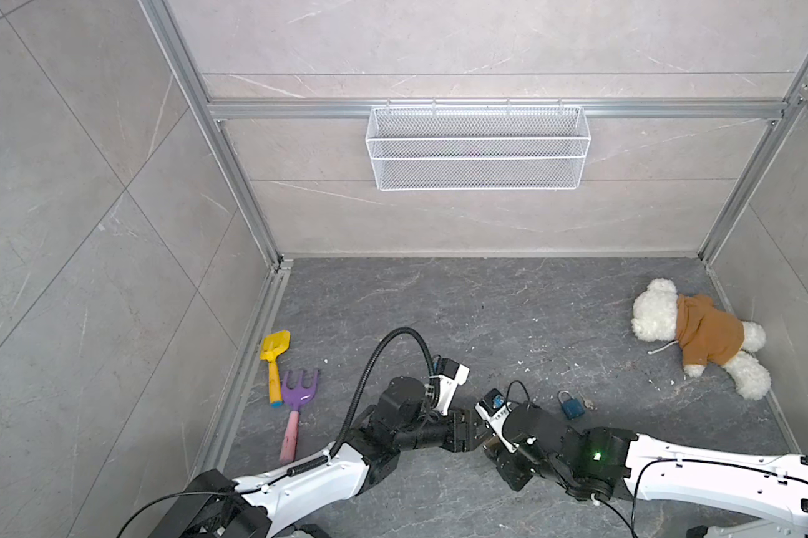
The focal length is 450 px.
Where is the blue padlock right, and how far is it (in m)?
(573, 408), 0.945 m
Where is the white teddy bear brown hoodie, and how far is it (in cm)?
(705, 333), 97.8 cm
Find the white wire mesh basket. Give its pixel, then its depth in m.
(554, 159), 1.013 m
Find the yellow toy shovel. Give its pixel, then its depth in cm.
(276, 344), 103.3 cm
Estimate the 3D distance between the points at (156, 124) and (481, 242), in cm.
74.7
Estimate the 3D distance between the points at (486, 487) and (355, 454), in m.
0.334
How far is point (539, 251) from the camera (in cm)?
127.2
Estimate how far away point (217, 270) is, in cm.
101.1
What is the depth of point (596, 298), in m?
1.144
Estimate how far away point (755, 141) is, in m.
1.013
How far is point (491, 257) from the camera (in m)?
1.234
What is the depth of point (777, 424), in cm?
98.1
